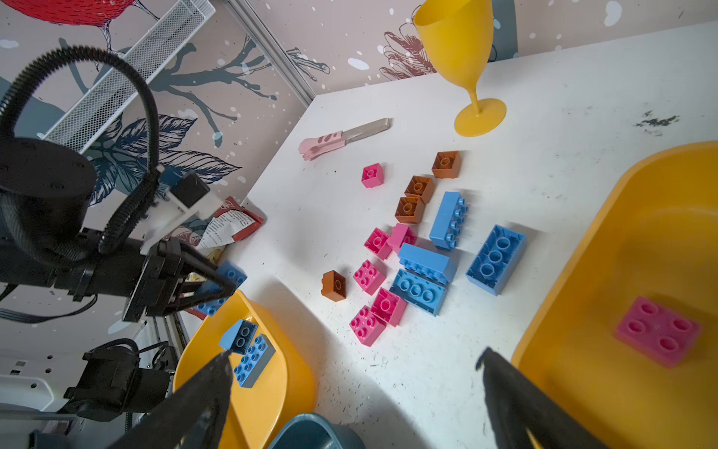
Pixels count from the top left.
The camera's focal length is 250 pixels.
How far is the yellow plastic tray at <647, 250> laterally from where the fingertips are, in mm?
Answer: 250 millimetres right
Say whether the pink brick at <651, 323> is less than 100 millimetres from the pincer tips. Answer yes or no.
Answer: no
Need the left-right offset of the blue brick at <490, 272> wrt the fingertips. [mm]
Answer: 143 millimetres right
Are my finger tips less than 100 millimetres off from the brown-orange studded plastic brick at <447, 162>? Answer yes or no.
Answer: no
How far to go forward till I'm level with the blue brick at <490, 272>, in mm?
Answer: 153 millimetres
Would the gripper still be short of the yellow plastic tray at <647, 250> after advancing 70 millimetres in the direction it points? Answer yes or no.
Answer: yes
